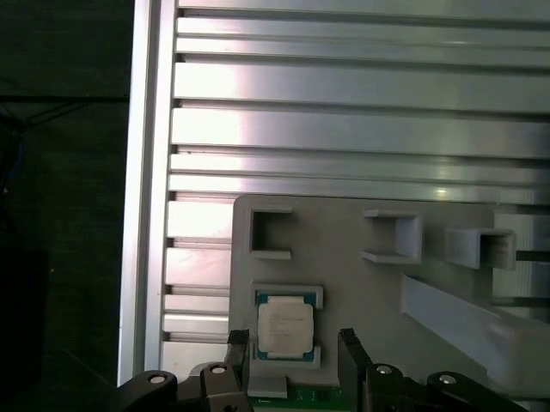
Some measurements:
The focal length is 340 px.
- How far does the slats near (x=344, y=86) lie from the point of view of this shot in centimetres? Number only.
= 29.2
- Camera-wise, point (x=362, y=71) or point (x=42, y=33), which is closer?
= point (x=362, y=71)
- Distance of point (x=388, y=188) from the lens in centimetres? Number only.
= 29.1
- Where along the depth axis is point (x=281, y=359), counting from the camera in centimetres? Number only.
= 27.1
